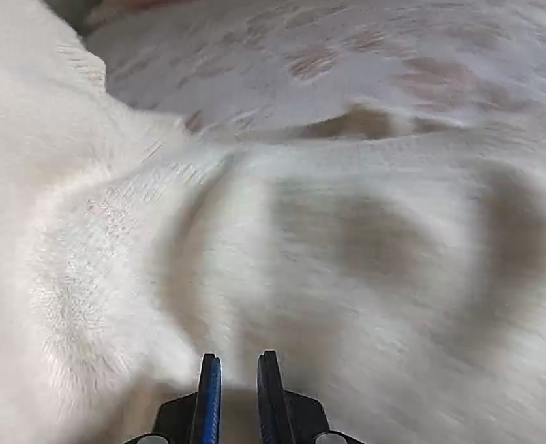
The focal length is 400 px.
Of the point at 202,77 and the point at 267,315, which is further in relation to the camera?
the point at 202,77

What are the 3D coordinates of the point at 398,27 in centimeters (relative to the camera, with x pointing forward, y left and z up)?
(42.6, -15.2, 23.3)

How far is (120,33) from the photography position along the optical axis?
2.466ft

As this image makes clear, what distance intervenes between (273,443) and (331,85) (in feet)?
1.043

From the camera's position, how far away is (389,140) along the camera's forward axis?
0.231m

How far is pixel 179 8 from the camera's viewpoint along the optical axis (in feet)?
2.559

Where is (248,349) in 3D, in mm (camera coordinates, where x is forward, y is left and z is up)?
(149, 9, -48)

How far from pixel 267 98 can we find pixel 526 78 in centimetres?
24.0

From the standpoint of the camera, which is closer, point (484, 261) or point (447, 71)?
point (484, 261)

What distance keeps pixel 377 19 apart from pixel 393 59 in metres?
0.143

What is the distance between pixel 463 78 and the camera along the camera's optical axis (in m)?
0.311

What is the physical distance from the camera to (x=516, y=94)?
27.8 cm

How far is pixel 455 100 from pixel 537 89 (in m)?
0.086

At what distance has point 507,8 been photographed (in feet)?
1.460

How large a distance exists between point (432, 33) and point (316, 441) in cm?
44.8

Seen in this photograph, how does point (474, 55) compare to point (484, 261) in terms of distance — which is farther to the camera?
point (474, 55)

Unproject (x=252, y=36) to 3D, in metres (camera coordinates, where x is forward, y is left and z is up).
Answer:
(0.496, 0.022, 0.246)

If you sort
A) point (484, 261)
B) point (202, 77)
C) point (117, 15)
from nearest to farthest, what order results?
point (484, 261), point (202, 77), point (117, 15)

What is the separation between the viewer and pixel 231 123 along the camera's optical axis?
330mm

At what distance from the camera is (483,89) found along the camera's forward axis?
292 mm

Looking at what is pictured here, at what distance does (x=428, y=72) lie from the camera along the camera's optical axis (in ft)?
1.074

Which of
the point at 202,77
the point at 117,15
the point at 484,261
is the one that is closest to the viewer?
the point at 484,261

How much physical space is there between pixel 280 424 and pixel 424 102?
10.99 inches
